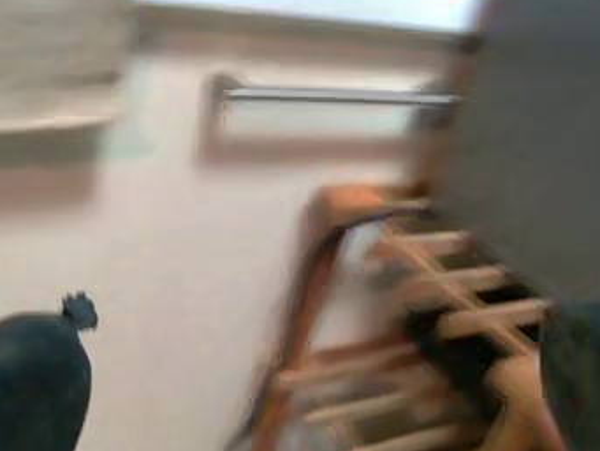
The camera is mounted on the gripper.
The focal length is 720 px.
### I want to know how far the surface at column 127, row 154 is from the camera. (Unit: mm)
Close to 460 mm.

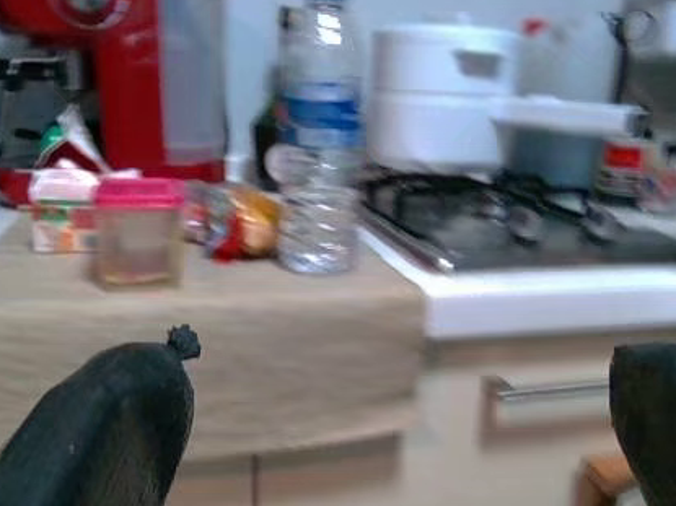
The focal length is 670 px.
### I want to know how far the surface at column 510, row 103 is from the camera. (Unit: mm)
Close to 789 mm.

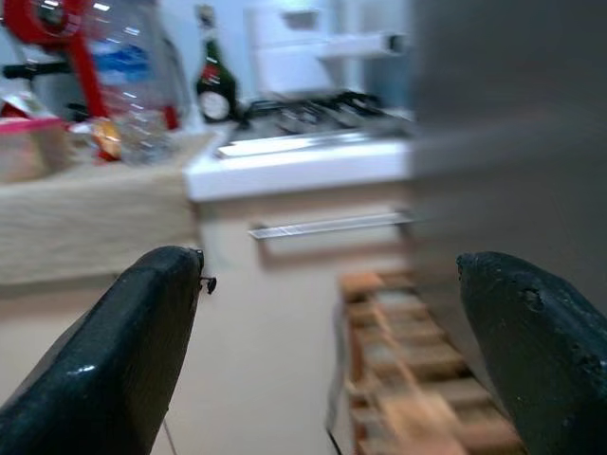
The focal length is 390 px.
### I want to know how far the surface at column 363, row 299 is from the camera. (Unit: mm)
Close to 468 mm.

